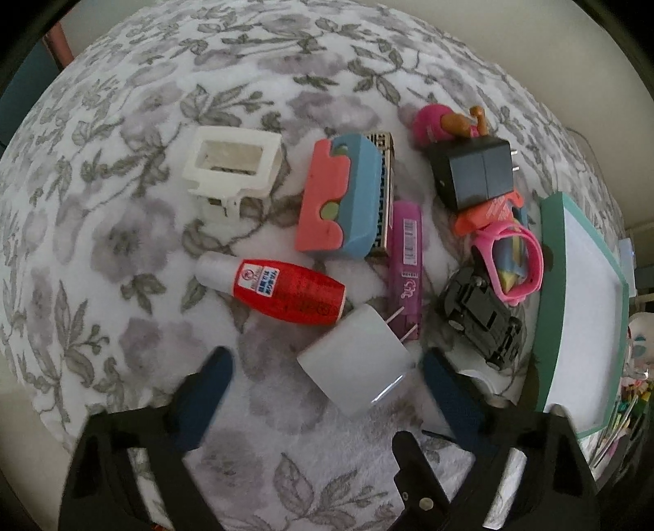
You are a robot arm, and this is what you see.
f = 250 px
* **camera depth of the spot at (229, 112):** 14.0 centimeters
* **camera depth of the spot at (384, 106):** 15.8 centimeters
* **camera depth of the spot at (122, 217):** 12.1 centimeters
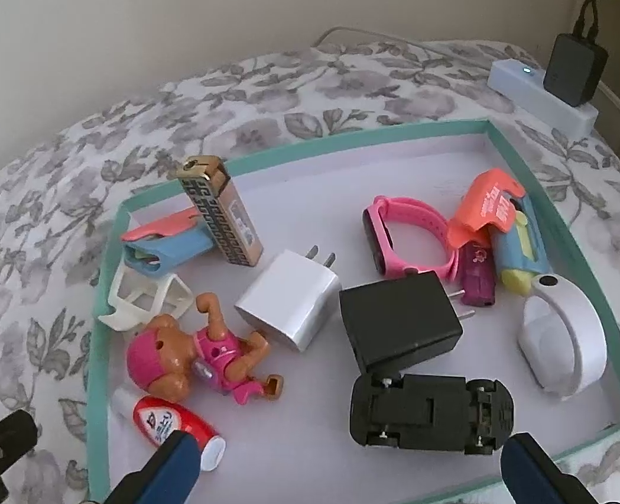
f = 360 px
* **camera depth of the spot at (356, 19):** 42.4 centimeters
* **camera depth of the spot at (391, 51):** 39.6 centimeters
* **camera depth of the spot at (54, 304):** 25.6 centimeters
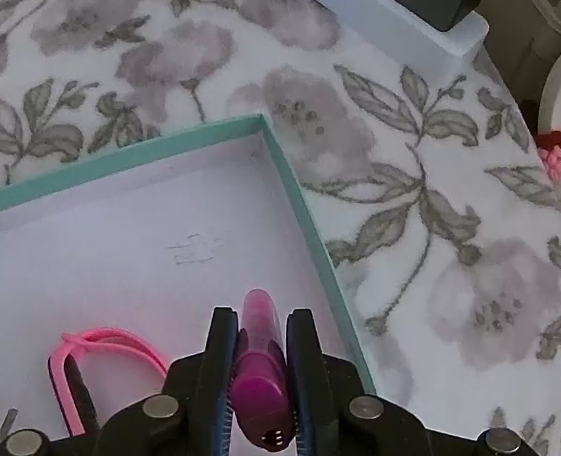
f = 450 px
* **camera depth of the spot at (136, 29):** 23.9 centimeters
* **camera depth of the spot at (258, 68):** 23.0 centimeters
* **camera depth of the spot at (119, 236):** 19.1 centimeters
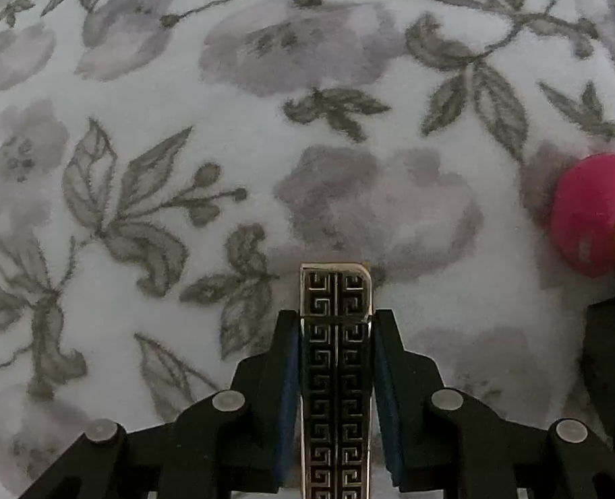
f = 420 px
* **camera depth of the spot at (429, 269):** 12.9 centimeters
* **camera depth of the spot at (170, 217):** 13.8 centimeters
* **camera depth of the spot at (55, 52):** 15.7 centimeters
